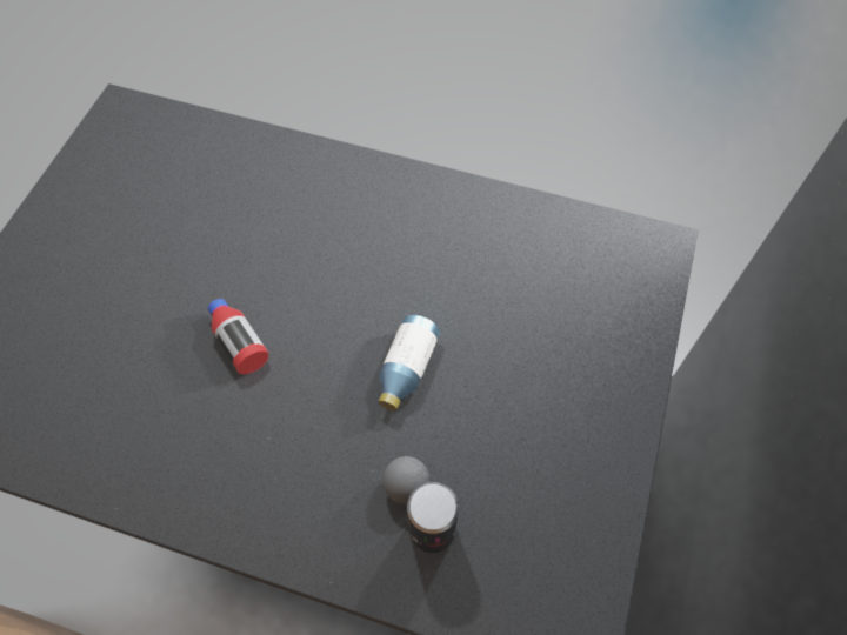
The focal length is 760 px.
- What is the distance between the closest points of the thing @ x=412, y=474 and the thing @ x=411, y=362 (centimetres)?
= 7.8
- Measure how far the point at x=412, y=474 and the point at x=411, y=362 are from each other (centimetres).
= 17.5
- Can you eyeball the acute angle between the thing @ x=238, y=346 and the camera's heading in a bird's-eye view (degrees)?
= 34
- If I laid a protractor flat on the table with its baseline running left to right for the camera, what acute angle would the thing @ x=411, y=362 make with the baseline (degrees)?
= 69
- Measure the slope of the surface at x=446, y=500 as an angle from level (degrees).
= 1
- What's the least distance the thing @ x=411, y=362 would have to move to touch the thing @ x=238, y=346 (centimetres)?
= 17.8
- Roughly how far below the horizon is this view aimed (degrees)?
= 61
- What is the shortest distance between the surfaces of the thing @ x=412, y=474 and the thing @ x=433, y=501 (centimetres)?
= 0.5
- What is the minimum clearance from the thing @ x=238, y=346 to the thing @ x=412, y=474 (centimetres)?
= 26.5
